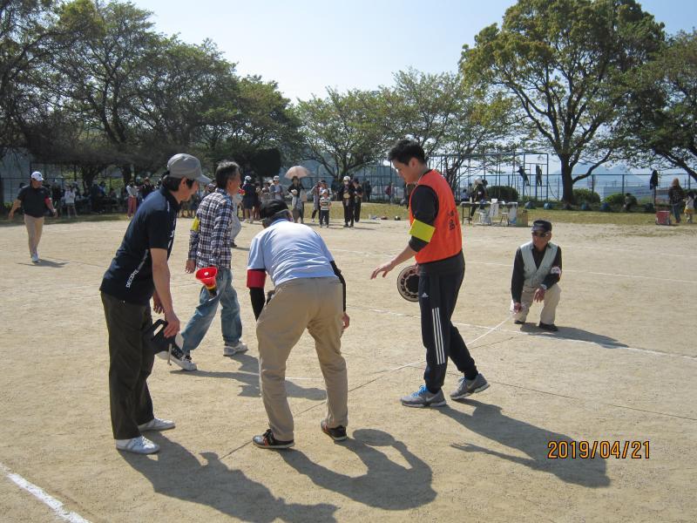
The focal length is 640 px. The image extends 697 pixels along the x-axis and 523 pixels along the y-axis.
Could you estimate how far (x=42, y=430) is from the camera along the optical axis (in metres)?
4.55

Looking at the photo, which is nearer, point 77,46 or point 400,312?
point 400,312

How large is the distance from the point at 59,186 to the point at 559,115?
28738mm

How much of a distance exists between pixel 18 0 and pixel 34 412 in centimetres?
3301

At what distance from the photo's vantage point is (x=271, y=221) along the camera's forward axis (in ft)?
14.3

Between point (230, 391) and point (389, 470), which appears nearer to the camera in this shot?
point (389, 470)

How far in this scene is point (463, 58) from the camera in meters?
42.6

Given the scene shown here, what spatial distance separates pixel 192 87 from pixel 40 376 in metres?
42.1

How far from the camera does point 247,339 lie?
23.9ft

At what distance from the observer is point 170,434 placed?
14.9 ft

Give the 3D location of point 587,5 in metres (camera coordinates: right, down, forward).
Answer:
(13.23, -14.14, 35.56)

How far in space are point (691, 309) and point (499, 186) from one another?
30.9 m

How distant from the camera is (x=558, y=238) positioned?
737 inches

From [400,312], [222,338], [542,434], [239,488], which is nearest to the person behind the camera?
[239,488]

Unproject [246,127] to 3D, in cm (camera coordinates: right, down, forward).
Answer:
(-780, -1018, 4897)

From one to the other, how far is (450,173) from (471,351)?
121 ft

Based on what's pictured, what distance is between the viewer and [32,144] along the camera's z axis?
107 feet

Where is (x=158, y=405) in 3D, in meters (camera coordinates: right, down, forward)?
(-1.51, 1.14, 5.11)

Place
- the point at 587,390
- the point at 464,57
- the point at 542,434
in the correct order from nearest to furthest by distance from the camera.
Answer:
the point at 542,434
the point at 587,390
the point at 464,57

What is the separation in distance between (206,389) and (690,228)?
848 inches

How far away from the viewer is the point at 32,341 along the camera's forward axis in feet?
23.0

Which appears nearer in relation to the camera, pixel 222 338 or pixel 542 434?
pixel 542 434

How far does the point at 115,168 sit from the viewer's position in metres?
43.7
